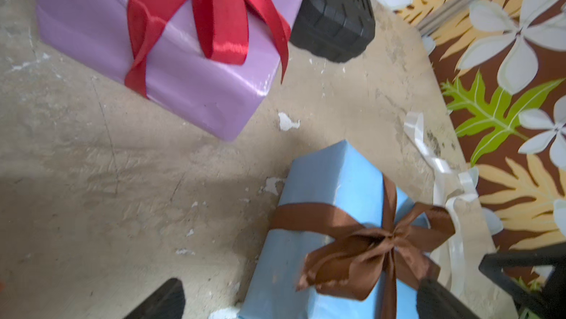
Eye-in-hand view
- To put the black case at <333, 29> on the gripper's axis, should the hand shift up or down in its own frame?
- In the gripper's own frame, pointing straight at the black case at <333, 29> requires the gripper to move up.
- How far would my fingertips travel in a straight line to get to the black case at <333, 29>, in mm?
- The distance separating the black case at <333, 29> from the fingertips is 285mm.
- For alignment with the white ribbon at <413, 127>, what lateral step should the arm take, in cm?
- I need to move sideways to line up with the white ribbon at <413, 127>, and the move is 19.7cm to the right.
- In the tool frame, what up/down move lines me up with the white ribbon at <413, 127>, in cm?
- For the arm to point straight at the white ribbon at <413, 127>, its up/down shift in the gripper's own frame is 7.0cm down.
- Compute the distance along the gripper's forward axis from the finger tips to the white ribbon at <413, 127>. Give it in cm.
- Moving straight along its axis, the tool tip reaches the level of the white ribbon at <413, 127> after 35.2cm.
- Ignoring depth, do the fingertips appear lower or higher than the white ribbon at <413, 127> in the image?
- In the image, the fingertips appear lower than the white ribbon at <413, 127>.
